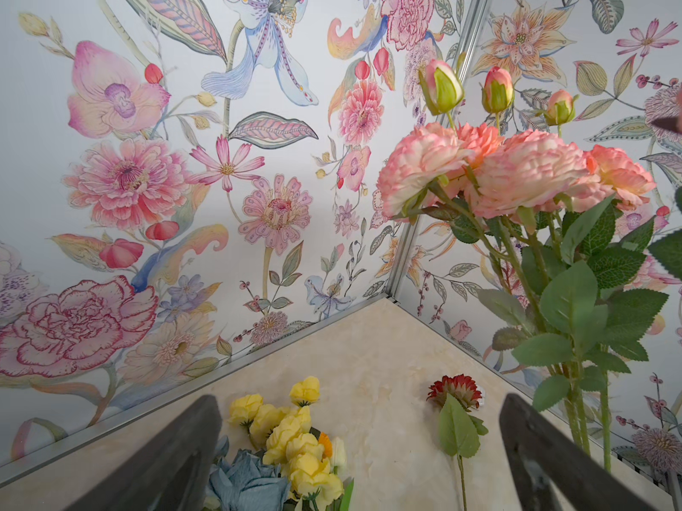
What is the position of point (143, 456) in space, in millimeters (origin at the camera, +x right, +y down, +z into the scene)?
(-46, 45, 73)

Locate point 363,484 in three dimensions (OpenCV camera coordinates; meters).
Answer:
(0.036, 0.323, 0.439)

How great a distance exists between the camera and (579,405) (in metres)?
0.200

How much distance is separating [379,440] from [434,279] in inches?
19.80

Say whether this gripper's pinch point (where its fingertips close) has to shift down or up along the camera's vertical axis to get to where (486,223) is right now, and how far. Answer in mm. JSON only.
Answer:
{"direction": "up", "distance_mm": 70}

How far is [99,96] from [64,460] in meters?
0.428

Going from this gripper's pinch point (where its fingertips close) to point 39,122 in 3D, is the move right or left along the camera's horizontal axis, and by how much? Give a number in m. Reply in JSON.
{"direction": "left", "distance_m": 0.295}

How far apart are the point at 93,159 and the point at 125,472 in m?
0.374

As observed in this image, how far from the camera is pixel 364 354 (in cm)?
67.8

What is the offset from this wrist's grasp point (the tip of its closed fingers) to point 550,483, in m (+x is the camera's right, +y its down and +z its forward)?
(0.052, 0.011, -0.019)

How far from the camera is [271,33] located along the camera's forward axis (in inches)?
15.72

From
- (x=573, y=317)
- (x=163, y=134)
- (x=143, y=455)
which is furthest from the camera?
(x=163, y=134)

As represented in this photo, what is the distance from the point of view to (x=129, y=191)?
0.367 metres

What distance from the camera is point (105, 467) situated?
1.331ft

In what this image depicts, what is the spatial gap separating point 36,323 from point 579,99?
97.5 centimetres

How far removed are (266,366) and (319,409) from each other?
0.137 meters

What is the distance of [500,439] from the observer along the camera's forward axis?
54.8 cm

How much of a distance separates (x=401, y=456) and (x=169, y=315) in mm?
435

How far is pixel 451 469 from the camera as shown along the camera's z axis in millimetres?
484

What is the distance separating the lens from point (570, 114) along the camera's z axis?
287mm

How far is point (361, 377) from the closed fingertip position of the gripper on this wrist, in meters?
0.556

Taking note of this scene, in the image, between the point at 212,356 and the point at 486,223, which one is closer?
the point at 486,223

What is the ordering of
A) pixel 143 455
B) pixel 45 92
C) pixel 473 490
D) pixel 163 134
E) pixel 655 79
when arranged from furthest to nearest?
pixel 655 79
pixel 473 490
pixel 163 134
pixel 45 92
pixel 143 455

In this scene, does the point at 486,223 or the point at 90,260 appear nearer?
the point at 486,223

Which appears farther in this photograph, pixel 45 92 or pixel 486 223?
pixel 45 92

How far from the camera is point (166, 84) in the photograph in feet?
1.140

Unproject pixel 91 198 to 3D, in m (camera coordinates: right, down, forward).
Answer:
(-0.282, -0.061, 0.346)
